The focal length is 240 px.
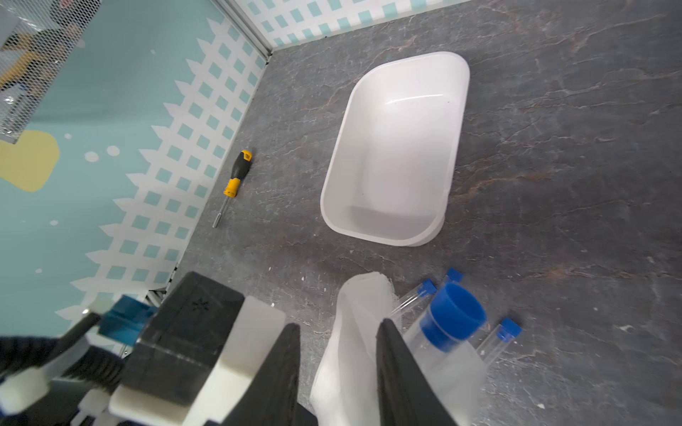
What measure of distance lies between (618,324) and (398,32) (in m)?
0.497

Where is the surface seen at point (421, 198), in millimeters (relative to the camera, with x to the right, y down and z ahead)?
(118, -11, 329)

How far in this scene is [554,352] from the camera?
0.726 ft

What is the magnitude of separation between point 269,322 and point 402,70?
14.36 inches

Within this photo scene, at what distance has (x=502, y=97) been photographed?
320mm

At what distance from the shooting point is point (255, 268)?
0.453m

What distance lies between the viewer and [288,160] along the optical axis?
50.5cm

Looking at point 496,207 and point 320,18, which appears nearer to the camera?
point 496,207

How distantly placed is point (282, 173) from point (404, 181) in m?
0.264

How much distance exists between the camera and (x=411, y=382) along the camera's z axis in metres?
0.065

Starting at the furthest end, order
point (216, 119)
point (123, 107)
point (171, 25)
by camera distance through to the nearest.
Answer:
point (216, 119)
point (171, 25)
point (123, 107)

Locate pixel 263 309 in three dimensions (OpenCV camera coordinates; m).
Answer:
(-0.031, 0.041, 0.102)

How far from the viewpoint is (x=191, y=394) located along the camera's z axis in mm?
85

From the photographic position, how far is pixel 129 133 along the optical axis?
1.772ft

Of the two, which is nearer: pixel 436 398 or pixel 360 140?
pixel 436 398

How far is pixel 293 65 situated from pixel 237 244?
441mm

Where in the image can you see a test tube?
[451,318]

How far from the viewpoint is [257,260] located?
1.502 feet
